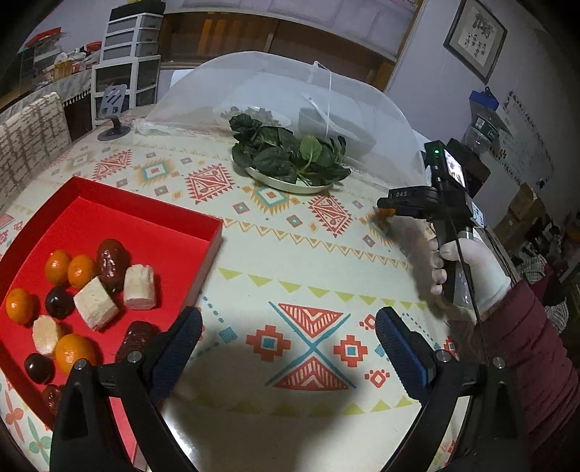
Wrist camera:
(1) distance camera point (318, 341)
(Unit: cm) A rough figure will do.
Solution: Around 19 cm.
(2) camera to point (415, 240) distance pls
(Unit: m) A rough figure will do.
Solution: Around 0.36 m.
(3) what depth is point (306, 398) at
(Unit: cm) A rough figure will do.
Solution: Around 15 cm.
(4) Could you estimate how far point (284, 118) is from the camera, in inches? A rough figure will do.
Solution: Around 19 in.
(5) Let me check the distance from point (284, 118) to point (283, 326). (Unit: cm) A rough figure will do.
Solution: Around 48 cm.
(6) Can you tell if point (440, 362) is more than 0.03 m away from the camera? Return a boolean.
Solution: True
